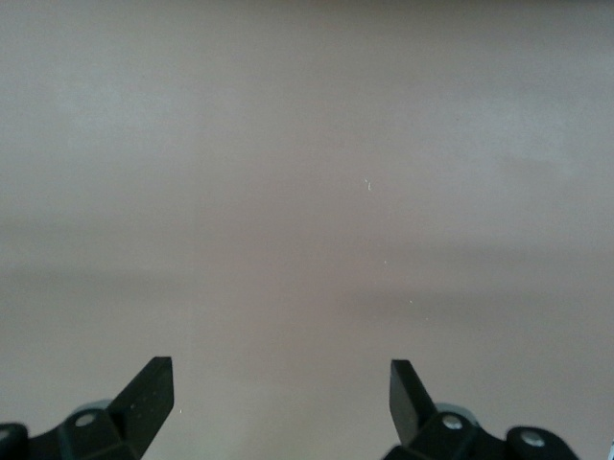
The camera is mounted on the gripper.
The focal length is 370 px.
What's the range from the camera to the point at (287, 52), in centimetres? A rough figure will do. ~53 centimetres.
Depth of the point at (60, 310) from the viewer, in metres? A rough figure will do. ~0.59 metres.
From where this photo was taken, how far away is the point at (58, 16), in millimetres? ~511 millimetres.
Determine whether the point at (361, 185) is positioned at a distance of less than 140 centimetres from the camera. Yes.
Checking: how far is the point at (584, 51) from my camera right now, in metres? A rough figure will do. ~0.53 metres.
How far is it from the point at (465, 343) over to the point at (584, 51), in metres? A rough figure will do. ~0.48 metres.
